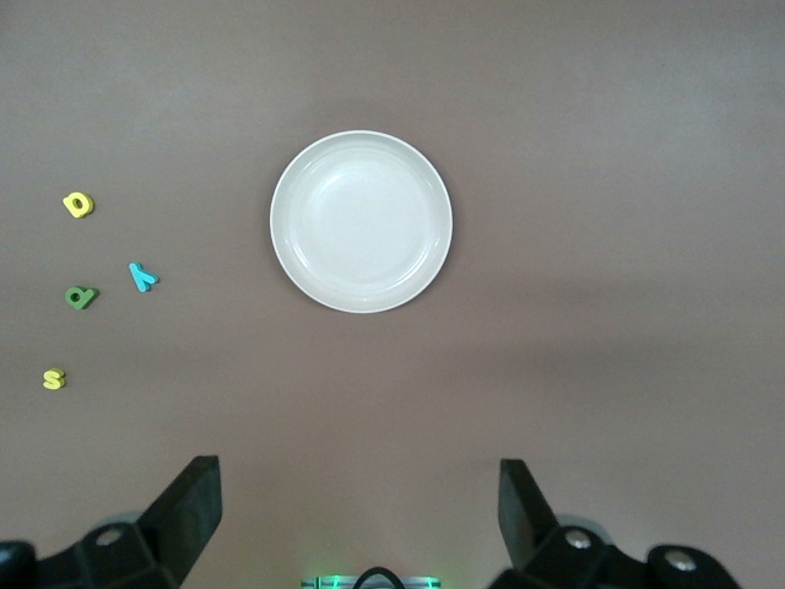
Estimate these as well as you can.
how should the end effector move to reach the plate located at (361, 214), relative to itself
Roughly is fine. About 24 millimetres to the left, 108 millimetres up and 386 millimetres forward.
